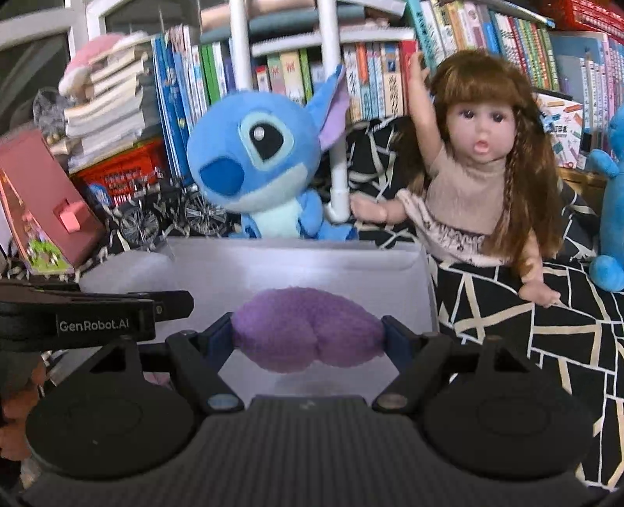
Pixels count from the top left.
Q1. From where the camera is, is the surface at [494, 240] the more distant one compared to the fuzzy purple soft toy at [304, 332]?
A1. Yes

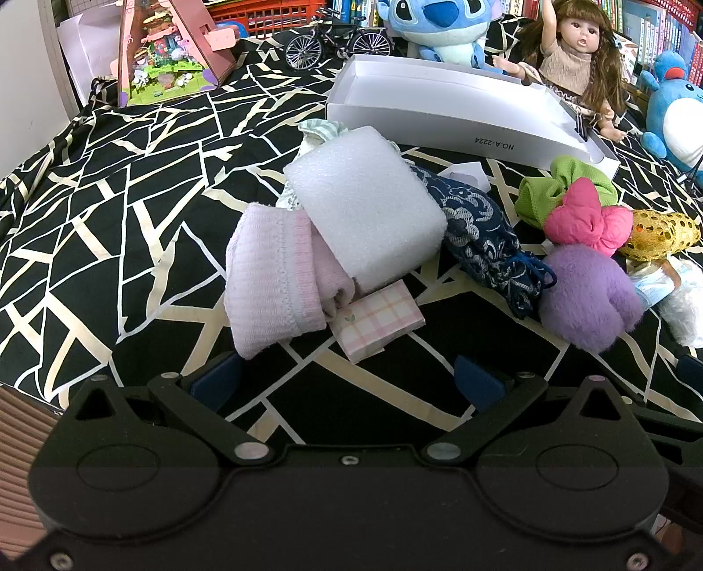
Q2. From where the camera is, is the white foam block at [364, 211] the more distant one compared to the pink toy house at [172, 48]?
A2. No

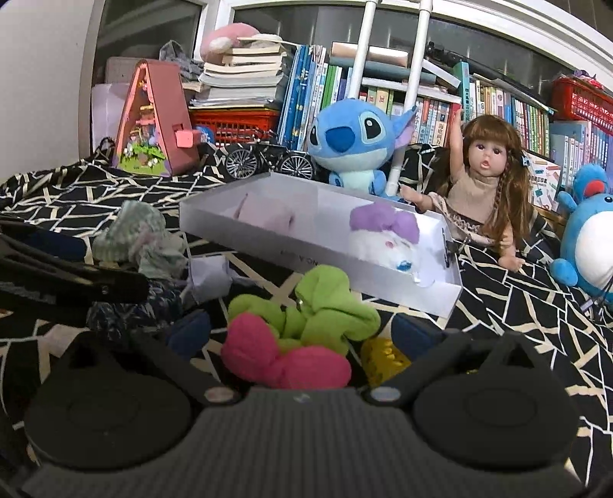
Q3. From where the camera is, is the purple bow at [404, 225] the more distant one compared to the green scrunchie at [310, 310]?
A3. Yes

